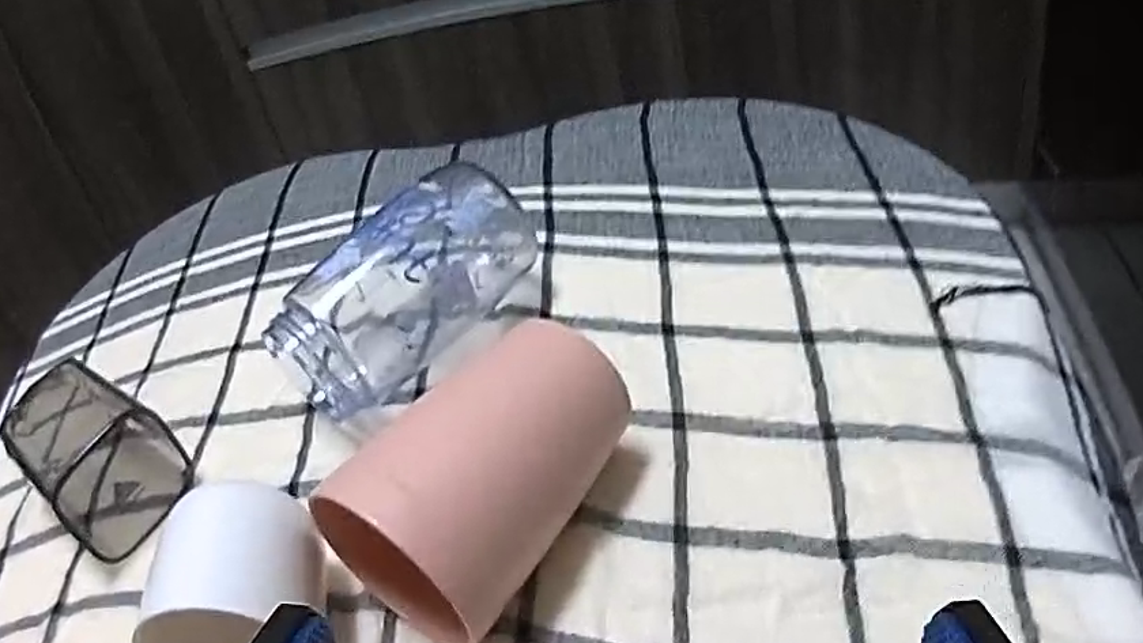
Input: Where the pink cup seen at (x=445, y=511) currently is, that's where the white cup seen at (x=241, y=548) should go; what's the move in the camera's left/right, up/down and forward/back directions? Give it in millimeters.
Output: 73 millimetres to the right / 16 millimetres up / 6 millimetres back.
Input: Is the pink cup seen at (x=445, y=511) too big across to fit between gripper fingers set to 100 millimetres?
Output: No.
